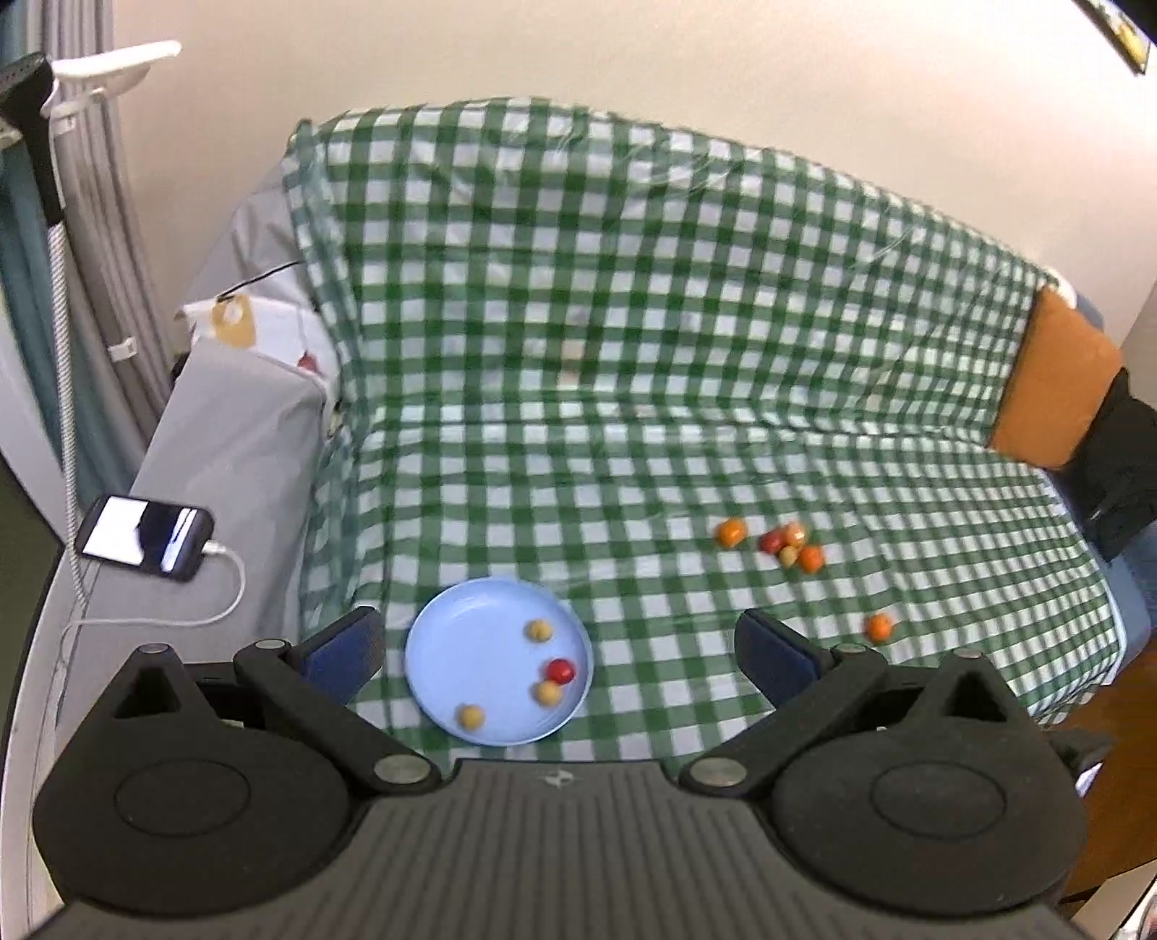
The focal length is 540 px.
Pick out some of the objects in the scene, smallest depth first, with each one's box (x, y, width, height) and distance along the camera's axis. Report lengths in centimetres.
1. smartphone: [74, 495, 140, 86]; 38.8 cm
2. yellow fruit: [458, 704, 27, 28]; 49.7 cm
3. yellow fruit: [534, 680, 29, 28]; 52.7 cm
4. red fruit: [545, 658, 31, 27]; 54.4 cm
5. light blue plate: [404, 577, 189, 170]; 56.5 cm
6. yellow fruit: [526, 618, 27, 25]; 57.7 cm
7. orange fruit: [866, 612, 29, 32]; 62.6 cm
8. orange fruit: [798, 544, 27, 31]; 69.0 cm
9. orange fruit: [715, 518, 33, 31]; 70.2 cm
10. orange fruit: [782, 521, 25, 28]; 71.2 cm
11. red fruit: [758, 529, 28, 26]; 71.6 cm
12. green checkered cloth: [284, 100, 838, 666]; 87.1 cm

